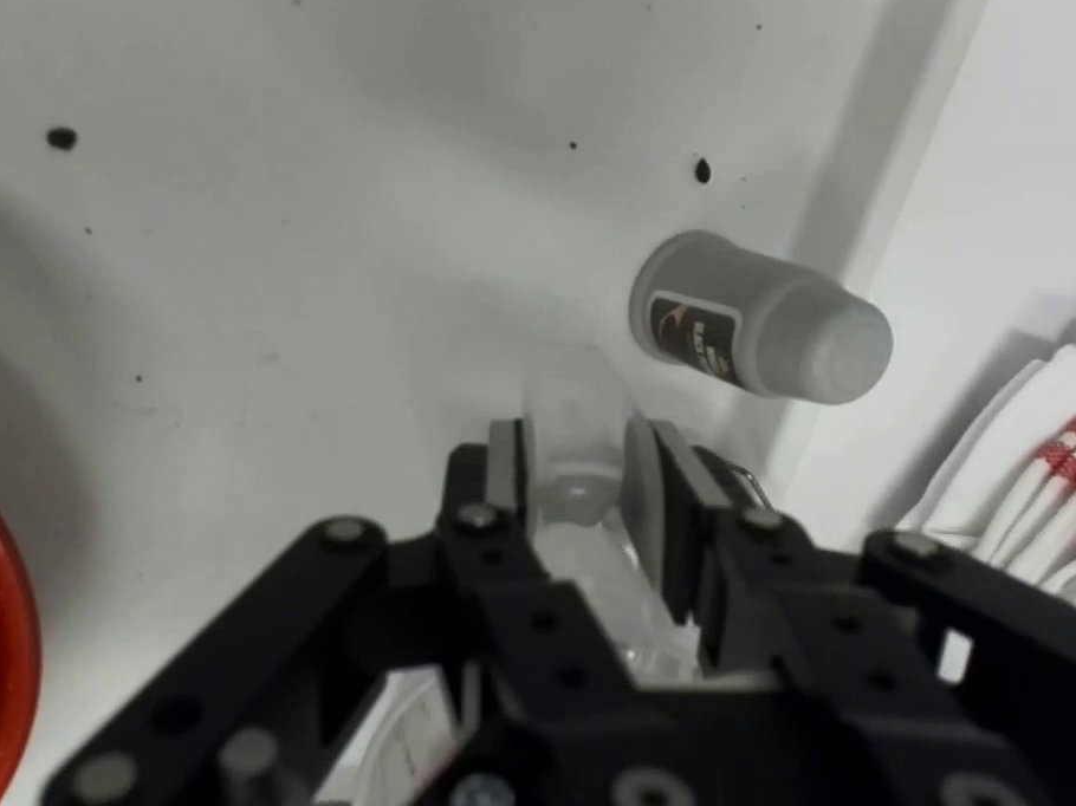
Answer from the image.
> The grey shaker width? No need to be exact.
About 38 mm.
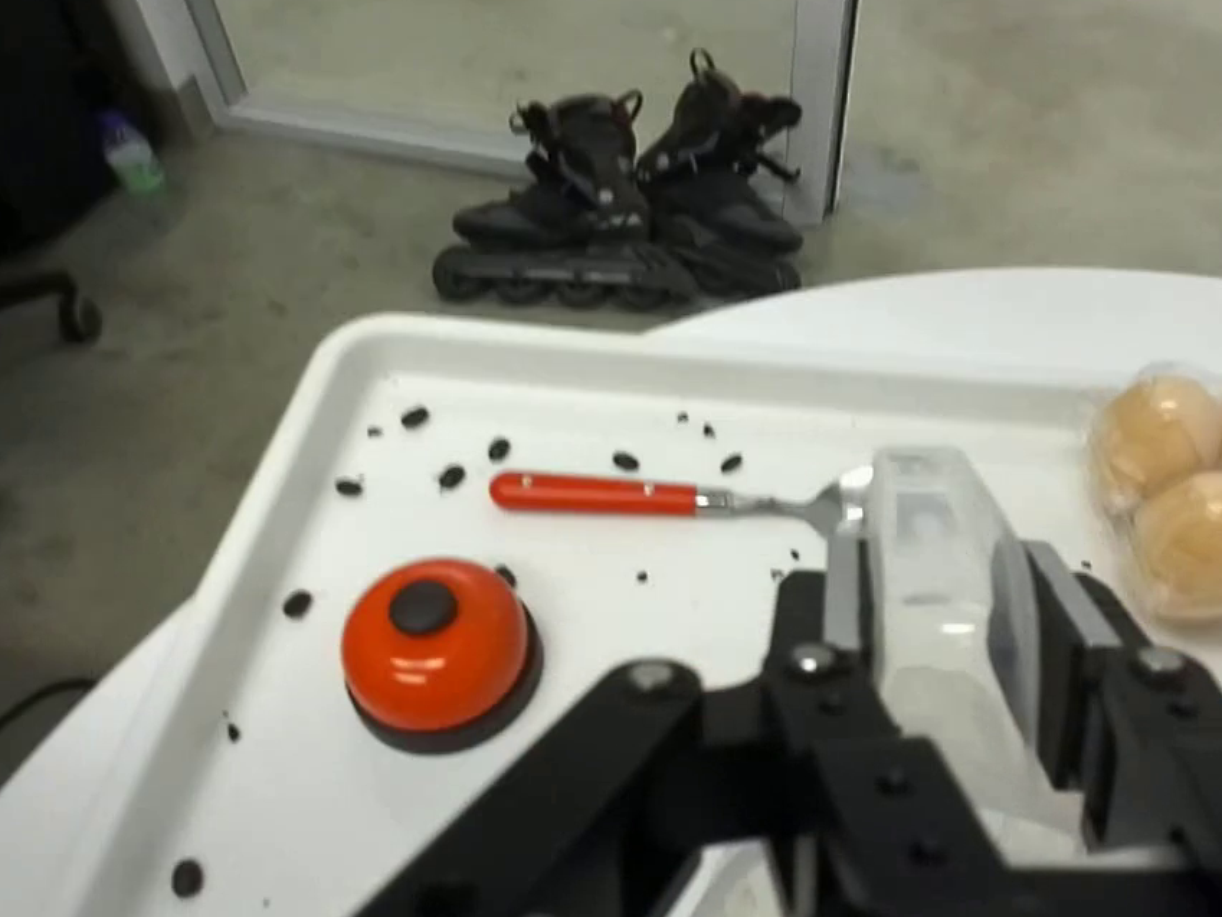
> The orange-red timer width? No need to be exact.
About 62 mm.
